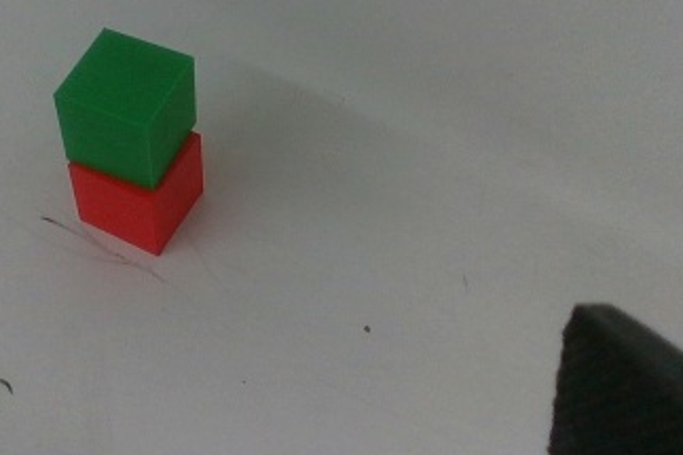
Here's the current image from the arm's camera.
Query: Tell me the sideways offset of the red cube at (130, 210) relative to the end effector. In centimeters, please.
Result: Left 5.6 cm.
Query: Suppose you drive the end effector forward by 80 cm. Would you still come up short of the green cube at (125, 92)? Return a boolean.
Result: False
Query: Please report the left/right offset of the green cube at (125, 92) from the gripper. In centimeters, please.
Result: Left 5.3 cm.
Query: Robot self-check: advance 60 cm in gripper direction; still short of the red cube at (130, 210)? Return a boolean.
Result: False
